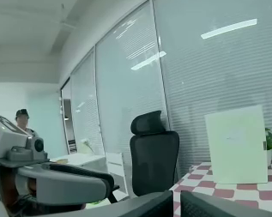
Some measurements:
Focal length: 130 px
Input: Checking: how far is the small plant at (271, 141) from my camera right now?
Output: 41.3 centimeters or so.
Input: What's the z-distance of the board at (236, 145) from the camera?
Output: 39.8 centimeters.
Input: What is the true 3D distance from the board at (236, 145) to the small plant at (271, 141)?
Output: roughly 28.8 centimeters
